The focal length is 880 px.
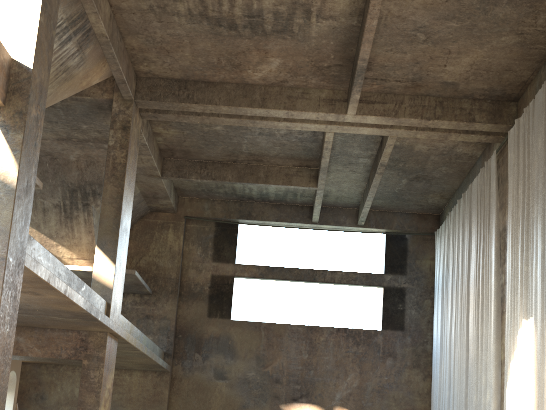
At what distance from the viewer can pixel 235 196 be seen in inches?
1076

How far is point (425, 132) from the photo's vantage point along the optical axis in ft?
63.7

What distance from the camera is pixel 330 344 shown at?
26.9 m

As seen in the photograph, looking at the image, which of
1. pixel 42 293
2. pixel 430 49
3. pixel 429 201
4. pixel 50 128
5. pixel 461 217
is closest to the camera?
pixel 42 293

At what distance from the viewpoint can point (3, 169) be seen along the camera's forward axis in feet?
35.4

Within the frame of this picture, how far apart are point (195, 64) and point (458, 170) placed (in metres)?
8.57

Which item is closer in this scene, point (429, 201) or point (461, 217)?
point (461, 217)

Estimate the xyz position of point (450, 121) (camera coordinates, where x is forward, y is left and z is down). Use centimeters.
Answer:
(1873, -376, -176)

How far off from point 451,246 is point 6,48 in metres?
15.8

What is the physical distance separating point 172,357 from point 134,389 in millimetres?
1482

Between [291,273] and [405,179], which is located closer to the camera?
[405,179]

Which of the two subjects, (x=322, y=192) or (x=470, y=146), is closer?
(x=470, y=146)

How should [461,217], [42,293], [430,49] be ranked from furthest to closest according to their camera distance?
[461,217], [430,49], [42,293]

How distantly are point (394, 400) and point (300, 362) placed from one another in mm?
3078

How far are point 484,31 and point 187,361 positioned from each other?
1484cm

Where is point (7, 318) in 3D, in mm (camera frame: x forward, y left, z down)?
(10618, 3216, 1379)

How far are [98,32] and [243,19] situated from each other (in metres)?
2.61

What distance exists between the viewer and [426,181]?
2451 centimetres

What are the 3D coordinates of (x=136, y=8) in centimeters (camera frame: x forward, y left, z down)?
(1609, 246, -352)

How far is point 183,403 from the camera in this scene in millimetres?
26403

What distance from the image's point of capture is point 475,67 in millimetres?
17382

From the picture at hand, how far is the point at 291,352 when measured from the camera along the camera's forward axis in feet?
87.9

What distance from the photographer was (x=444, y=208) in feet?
88.2
